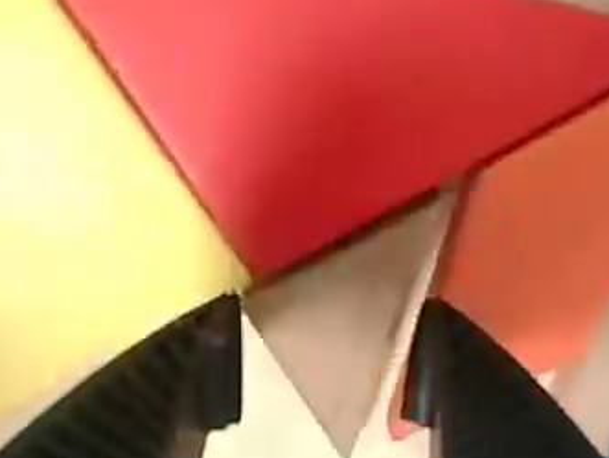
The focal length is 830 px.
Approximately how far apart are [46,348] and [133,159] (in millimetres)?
36

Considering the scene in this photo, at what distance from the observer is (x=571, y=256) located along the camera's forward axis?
0.12m

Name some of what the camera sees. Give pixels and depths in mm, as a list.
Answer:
- large red triangle (311, 102): 115 mm
- orange triangle (569, 229): 123 mm
- large yellow triangle (37, 229): 126 mm

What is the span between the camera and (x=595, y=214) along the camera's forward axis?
12.2 centimetres

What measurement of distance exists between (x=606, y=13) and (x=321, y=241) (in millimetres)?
50

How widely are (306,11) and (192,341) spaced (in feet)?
0.15

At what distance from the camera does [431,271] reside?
0.13 metres

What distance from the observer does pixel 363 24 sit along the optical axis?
0.11 meters

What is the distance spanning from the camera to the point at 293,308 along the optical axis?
126 millimetres

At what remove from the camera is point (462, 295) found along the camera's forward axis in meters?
0.13

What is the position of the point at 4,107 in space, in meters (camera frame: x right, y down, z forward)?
(-0.043, -0.017, 0.118)

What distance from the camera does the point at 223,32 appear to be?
4.39 inches

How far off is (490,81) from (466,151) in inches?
0.41

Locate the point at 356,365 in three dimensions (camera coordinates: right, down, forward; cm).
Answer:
(0.8, 2.1, 12.8)

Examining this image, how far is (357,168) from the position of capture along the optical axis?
0.390 ft
